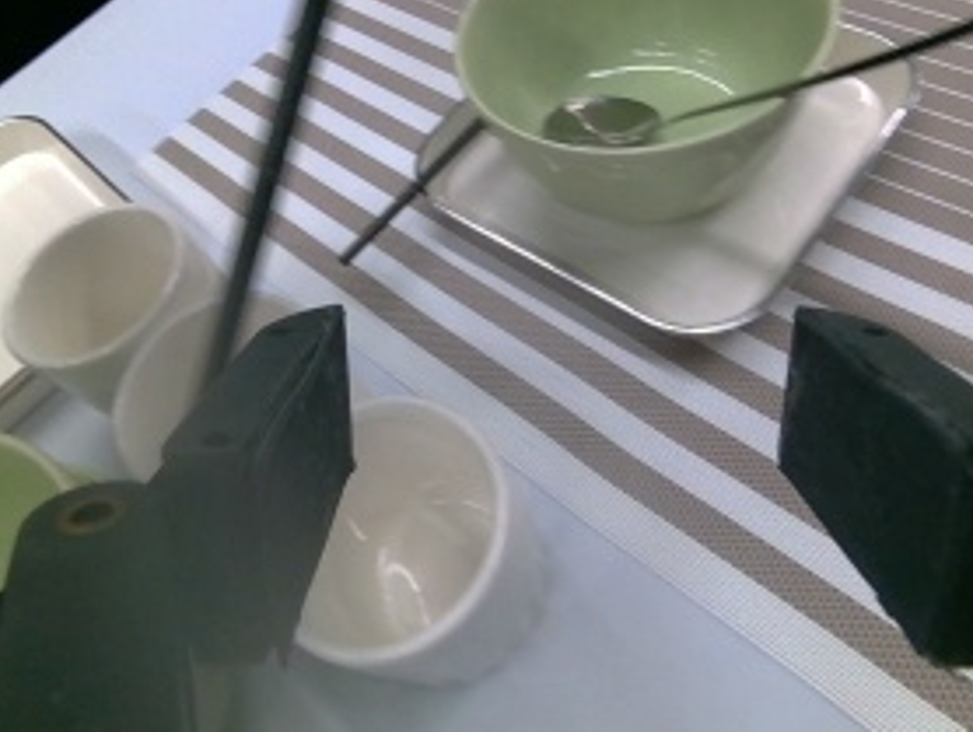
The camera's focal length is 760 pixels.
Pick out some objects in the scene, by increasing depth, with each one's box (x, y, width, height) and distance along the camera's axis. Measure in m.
- white cup: [112, 294, 186, 186], 0.223 m
- white cup: [298, 399, 248, 287], 0.230 m
- white cup: [4, 203, 216, 210], 0.263 m
- white rectangular tray: [416, 28, 501, 308], 0.264 m

